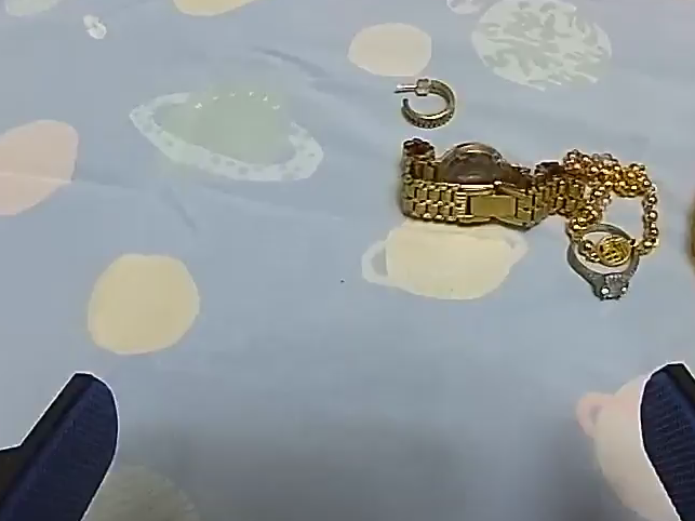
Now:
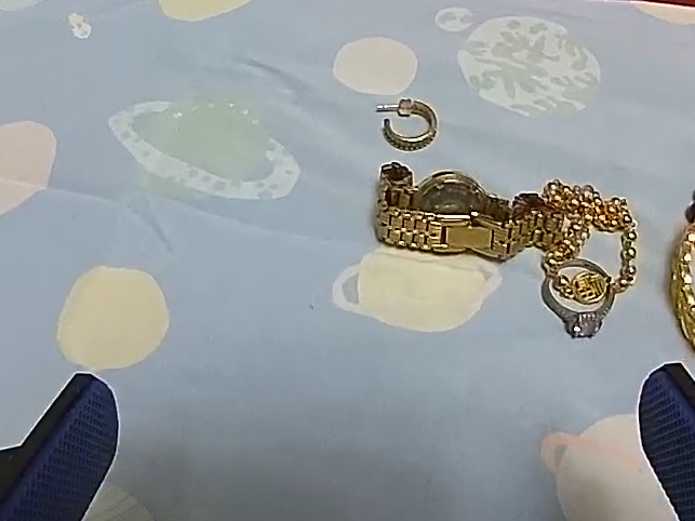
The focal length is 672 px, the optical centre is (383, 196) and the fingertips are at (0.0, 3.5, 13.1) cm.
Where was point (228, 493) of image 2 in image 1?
[256, 474]
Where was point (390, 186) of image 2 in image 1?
[413, 160]
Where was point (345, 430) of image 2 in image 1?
[373, 405]
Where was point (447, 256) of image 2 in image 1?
[473, 227]
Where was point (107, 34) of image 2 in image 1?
[122, 32]
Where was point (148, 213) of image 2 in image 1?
[174, 200]
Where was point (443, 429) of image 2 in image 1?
[474, 398]
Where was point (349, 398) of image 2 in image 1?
[381, 368]
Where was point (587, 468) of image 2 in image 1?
[622, 430]
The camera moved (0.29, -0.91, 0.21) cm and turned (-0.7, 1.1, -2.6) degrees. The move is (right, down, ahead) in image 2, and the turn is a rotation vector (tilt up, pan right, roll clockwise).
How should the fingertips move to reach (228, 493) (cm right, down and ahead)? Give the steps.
Match in image 1: (256, 474)
Lens distortion: too large to triangulate
Depth: about 14.7 cm
Right of the camera: about -3.7 cm
Down from the camera: about 7.1 cm
Offset = (right, down, depth) - fingertips = (-3.7, 7.1, 14.7) - (0.0, 3.5, 13.1) = (-3.7, 3.6, 1.6) cm
If I closed now, would that point be between the fingertips? no
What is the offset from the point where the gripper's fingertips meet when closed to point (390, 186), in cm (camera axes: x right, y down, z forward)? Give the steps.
Match in image 1: (413, 160)
Lens distortion: small
Corrected for the turn = (413, 160) rotated by (0.7, -1.1, 2.6) degrees = (402, 153)
Shift in y = 153 - 186 = -33 px
Pixels from centre = 153 - 196 = -43 px
Depth = (focal length * move down - pixels from centre * move ahead) / shift = (672 * (-0.91) - (-43) * 0.21) / (-33) = (-611.52 - (-9.03)) / (-33) = -602.49 / (-33) = 18.3 cm
Right of the camera = (x - centre x) * depth / focal length = (390 - 383) * 18.3 / 672 = 0.2 cm
Down from the camera = (y - centre y) * depth / focal length = (186 - 196) * 18.3 / 672 = -0.3 cm
Offset = (right, down, depth) - fingertips = (0.2, -0.3, 18.3) - (0.0, 3.5, 13.1) = (0.2, -3.8, 5.2) cm
If I closed now, would that point be between the fingertips? no
